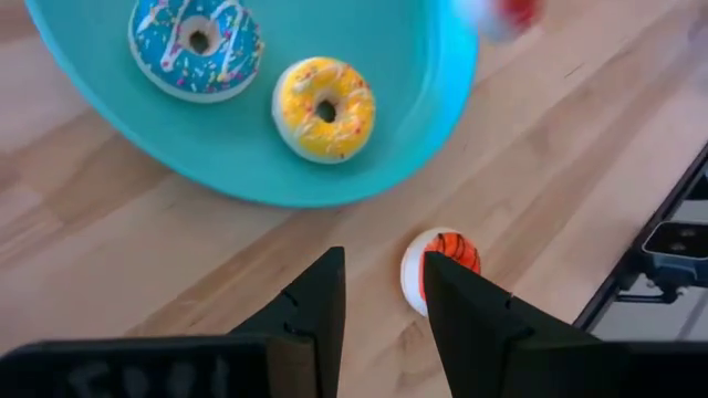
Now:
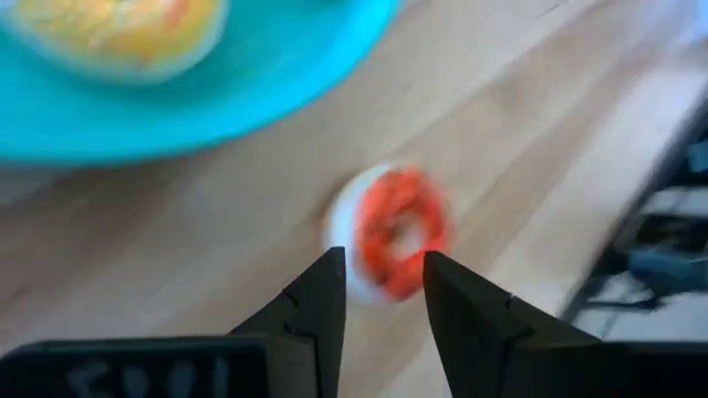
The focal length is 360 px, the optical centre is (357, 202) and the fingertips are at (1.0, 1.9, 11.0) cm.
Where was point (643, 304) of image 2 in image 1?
[663, 297]
